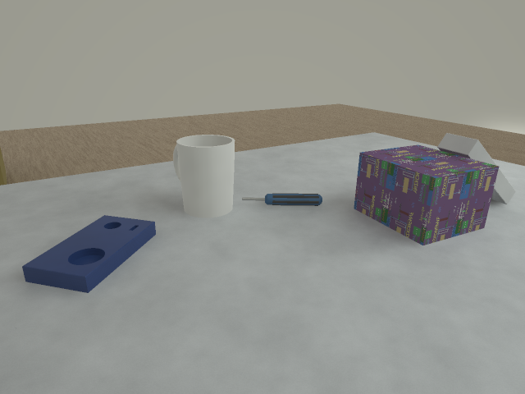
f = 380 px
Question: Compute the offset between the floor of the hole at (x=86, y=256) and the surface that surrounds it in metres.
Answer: approximately 0.008 m

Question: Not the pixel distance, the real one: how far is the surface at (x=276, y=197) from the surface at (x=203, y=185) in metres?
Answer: approximately 0.102 m

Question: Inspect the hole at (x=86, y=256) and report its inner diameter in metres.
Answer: approximately 0.031 m

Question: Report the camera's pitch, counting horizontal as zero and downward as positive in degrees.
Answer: approximately 21 degrees

